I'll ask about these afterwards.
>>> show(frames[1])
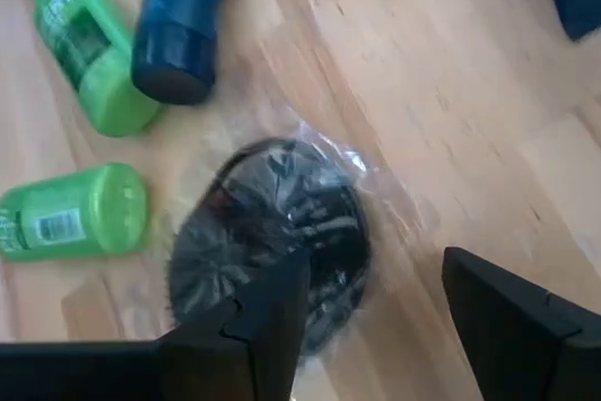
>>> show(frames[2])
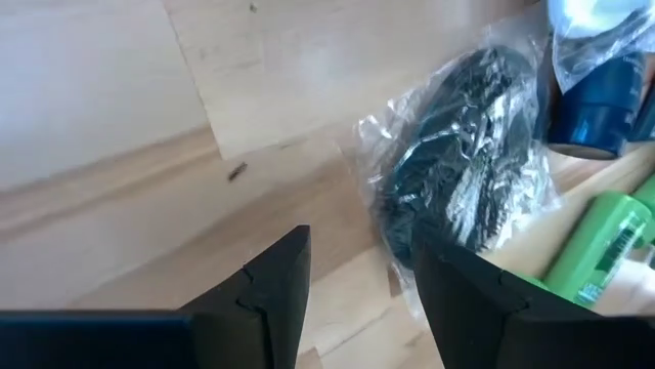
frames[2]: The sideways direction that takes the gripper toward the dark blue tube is right.
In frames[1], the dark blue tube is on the left.
